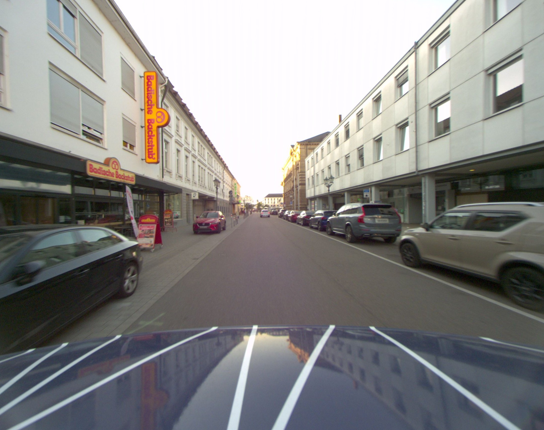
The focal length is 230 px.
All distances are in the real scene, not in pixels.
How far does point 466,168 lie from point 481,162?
142 cm

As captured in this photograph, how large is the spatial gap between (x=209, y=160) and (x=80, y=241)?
32.7m

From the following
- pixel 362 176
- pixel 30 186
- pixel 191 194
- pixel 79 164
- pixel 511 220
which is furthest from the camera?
pixel 191 194

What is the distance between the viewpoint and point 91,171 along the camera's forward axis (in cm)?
724

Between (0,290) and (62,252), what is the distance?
0.88m

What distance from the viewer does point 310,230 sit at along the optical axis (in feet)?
57.2

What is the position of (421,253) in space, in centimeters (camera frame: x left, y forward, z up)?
(-347, 561, -90)

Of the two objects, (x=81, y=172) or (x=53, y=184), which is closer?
(x=81, y=172)

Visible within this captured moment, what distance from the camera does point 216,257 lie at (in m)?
7.91

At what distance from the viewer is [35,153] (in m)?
6.43

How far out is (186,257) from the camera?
26.3 feet

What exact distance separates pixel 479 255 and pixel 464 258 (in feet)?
1.03

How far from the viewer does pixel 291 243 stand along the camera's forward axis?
10723 mm

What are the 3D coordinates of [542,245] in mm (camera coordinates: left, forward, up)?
(-3823, 3528, -435)

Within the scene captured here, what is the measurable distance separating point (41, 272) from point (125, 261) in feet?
4.22

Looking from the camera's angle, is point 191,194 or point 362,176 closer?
point 362,176

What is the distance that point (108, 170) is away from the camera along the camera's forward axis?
8131 mm

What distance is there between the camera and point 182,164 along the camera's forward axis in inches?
839

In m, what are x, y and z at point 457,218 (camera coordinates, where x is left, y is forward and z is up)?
(-3.77, 4.94, -0.07)

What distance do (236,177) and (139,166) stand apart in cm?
5533

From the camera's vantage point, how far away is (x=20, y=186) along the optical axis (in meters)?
6.41

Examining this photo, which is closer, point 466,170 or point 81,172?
point 81,172

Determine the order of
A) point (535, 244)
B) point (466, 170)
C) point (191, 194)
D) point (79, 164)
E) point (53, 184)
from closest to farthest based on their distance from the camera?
point (535, 244) → point (53, 184) → point (79, 164) → point (466, 170) → point (191, 194)
